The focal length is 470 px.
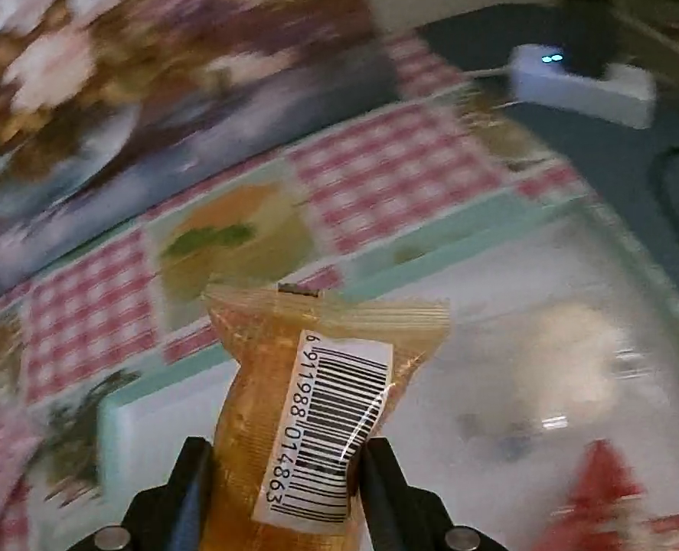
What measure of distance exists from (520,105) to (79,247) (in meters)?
0.383

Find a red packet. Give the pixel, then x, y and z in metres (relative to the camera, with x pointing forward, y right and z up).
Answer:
(633, 522), at (0.137, 0.117, -0.089)

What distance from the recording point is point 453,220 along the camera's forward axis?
0.284 meters

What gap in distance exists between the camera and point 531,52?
33.5cm

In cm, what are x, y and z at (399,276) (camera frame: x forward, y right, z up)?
(24.4, 3.2, 0.0)

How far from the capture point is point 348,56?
13.47 inches

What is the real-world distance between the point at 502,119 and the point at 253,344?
29.2cm

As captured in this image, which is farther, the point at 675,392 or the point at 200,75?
the point at 200,75

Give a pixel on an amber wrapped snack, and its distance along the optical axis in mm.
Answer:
(311,445), 103 mm

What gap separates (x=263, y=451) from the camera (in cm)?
10.3

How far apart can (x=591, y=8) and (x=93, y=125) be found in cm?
37.3

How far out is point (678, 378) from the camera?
0.603 ft

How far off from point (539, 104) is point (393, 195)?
15.5 cm

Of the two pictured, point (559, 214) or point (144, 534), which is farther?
point (559, 214)

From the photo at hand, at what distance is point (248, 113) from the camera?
347 mm

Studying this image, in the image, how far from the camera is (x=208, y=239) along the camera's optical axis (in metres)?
0.325

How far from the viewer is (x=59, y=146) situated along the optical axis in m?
0.312

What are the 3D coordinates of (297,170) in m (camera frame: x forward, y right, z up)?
(0.347, -0.030, 0.079)

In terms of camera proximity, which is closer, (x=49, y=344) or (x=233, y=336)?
(x=233, y=336)
